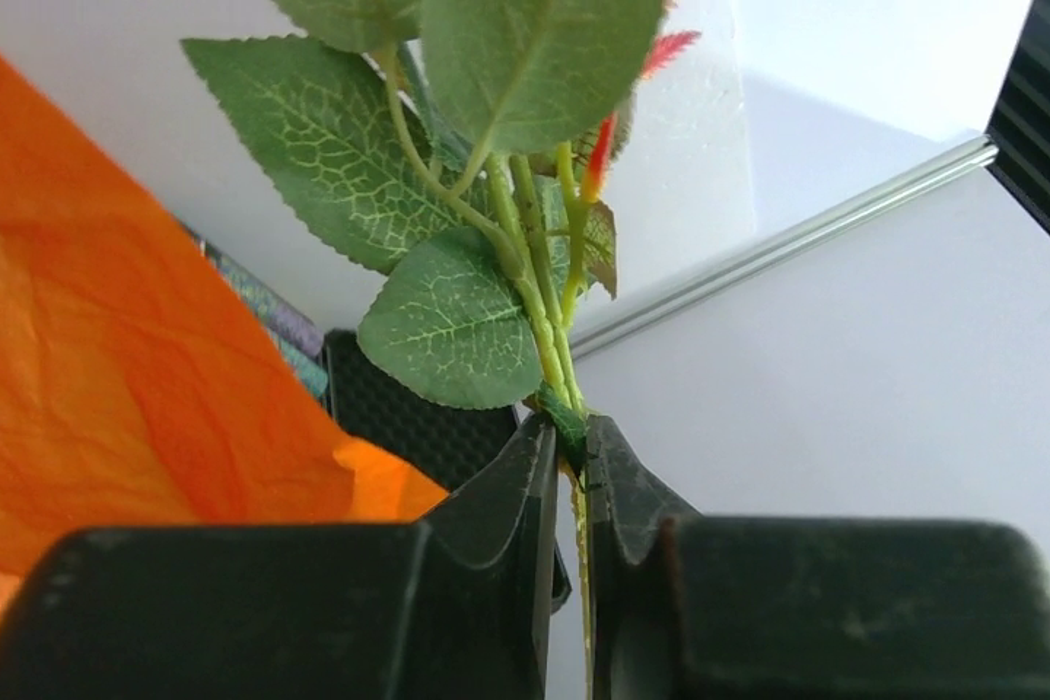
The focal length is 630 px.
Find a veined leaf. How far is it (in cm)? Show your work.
Position in the image: (444, 334)
Edges: (404, 256), (484, 407)
Size in pixels = sqrt((484 - 404)**2 + (407 - 256)**2) = 171 px
Physical size ~ 3.1 cm
Depth = focal length * physical size / size in pixels = 630 * 3.1 / 171 = 11.4 cm
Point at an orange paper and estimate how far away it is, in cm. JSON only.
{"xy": [143, 422], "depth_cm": 26.4}
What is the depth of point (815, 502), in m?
0.809
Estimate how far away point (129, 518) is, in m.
0.275
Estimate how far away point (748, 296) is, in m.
0.953
